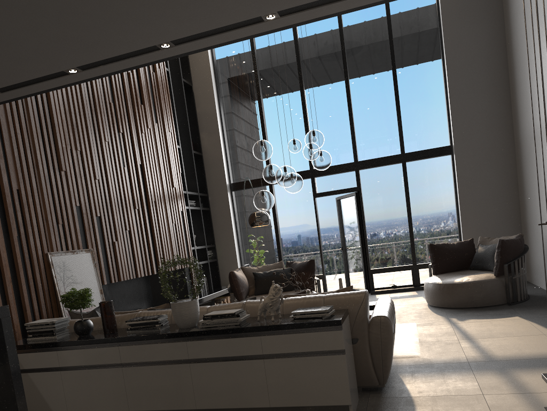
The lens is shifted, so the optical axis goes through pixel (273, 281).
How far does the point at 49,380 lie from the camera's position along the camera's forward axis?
150 inches

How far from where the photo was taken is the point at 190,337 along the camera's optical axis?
3410 millimetres

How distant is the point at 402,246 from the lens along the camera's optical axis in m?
8.86

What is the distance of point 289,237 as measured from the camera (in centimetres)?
943

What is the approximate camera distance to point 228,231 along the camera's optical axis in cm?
947

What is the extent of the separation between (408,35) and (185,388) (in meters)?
7.80

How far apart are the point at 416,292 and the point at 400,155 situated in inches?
98.8

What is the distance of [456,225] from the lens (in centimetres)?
856

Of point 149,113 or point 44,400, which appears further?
point 149,113

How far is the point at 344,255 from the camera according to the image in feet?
32.1

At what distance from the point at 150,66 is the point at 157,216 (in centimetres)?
243

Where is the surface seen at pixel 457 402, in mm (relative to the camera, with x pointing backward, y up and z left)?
(-3243, -834, -1277)

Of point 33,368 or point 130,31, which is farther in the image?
point 33,368

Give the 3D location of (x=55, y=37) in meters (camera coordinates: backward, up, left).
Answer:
(-2.80, 1.46, 1.31)

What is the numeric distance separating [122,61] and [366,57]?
6.56 meters

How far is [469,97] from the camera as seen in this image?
315 inches

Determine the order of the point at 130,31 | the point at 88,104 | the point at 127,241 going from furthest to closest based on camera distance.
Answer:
1. the point at 127,241
2. the point at 88,104
3. the point at 130,31

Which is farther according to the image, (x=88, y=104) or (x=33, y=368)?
(x=88, y=104)

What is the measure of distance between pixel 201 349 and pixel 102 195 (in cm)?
336

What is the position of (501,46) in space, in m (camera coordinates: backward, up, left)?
(-7.79, 3.92, -3.80)

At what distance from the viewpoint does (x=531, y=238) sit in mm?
7502

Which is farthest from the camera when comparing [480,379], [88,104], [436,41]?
[436,41]

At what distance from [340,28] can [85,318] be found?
7229mm
